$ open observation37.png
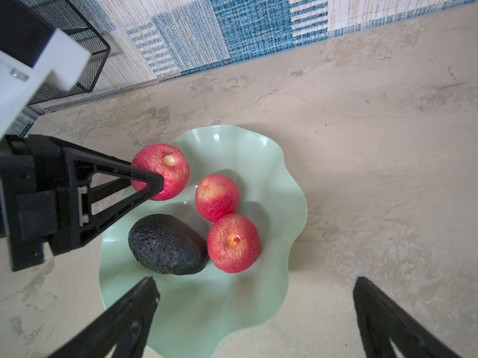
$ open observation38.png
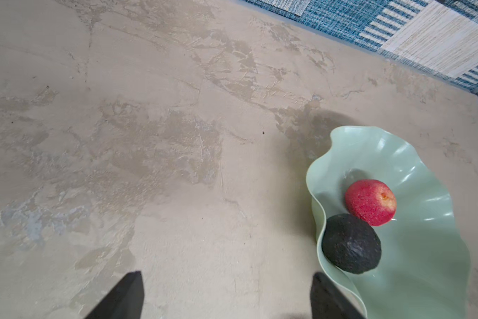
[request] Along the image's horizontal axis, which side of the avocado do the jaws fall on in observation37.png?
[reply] right
